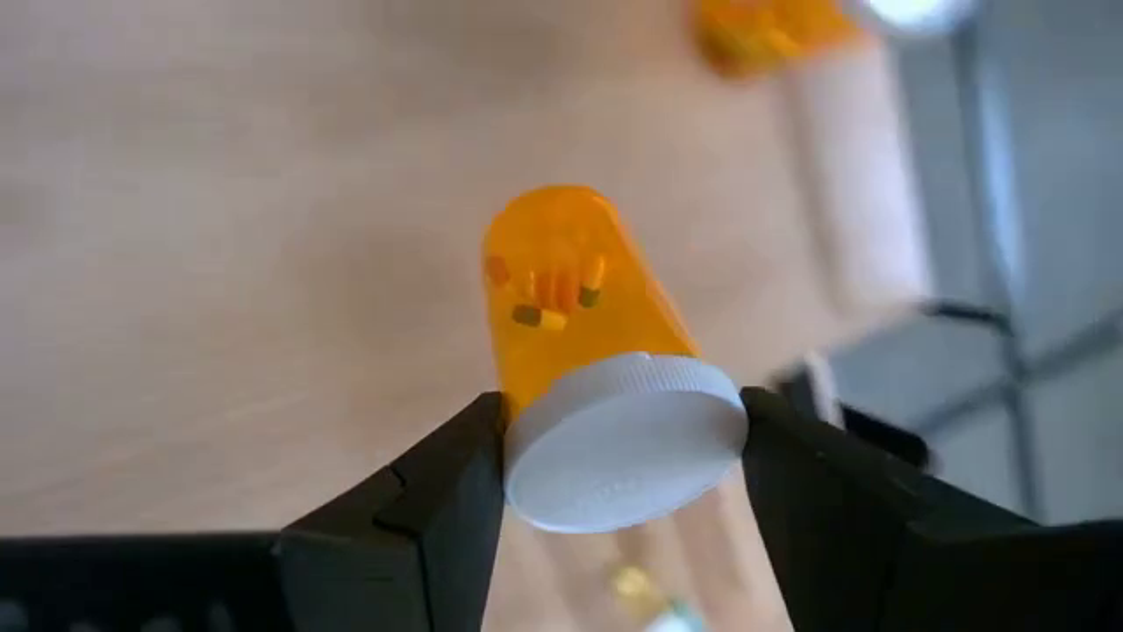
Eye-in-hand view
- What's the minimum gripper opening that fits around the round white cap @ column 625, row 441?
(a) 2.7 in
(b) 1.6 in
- b
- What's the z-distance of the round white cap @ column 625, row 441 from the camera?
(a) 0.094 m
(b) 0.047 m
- a
